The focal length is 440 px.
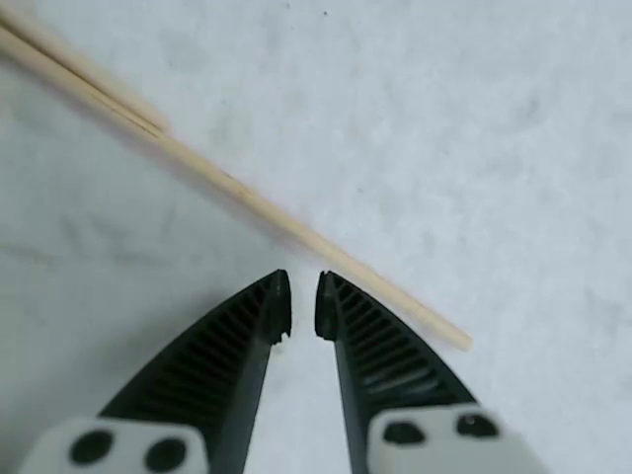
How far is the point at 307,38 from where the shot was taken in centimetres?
16.4

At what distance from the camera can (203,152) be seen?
0.152 metres

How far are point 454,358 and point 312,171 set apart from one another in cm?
9.3

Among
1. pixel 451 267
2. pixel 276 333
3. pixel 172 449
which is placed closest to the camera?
pixel 172 449

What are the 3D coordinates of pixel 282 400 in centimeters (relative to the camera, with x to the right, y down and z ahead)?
(-1.5, 5.7, 15.7)

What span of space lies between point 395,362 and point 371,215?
0.079 meters

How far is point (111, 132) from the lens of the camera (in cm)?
14.5

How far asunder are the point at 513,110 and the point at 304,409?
0.145m

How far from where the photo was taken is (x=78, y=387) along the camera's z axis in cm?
14.0

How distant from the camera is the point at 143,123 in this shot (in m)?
0.147

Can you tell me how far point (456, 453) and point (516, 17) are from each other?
0.180 meters

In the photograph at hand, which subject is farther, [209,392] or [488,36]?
[488,36]

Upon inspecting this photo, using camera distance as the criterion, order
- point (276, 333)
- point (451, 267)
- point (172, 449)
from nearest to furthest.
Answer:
point (172, 449) < point (276, 333) < point (451, 267)

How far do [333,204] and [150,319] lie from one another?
74 mm

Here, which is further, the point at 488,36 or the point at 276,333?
the point at 488,36

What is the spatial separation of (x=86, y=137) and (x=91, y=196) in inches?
0.74

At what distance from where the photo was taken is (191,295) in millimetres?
150

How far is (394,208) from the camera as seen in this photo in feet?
0.558

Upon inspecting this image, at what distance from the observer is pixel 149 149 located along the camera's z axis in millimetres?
148

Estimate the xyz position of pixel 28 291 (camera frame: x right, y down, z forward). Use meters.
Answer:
(-0.092, 0.017, 0.137)

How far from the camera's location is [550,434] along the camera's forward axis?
0.193 meters

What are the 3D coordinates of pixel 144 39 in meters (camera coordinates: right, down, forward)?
(-0.061, -0.066, 0.150)
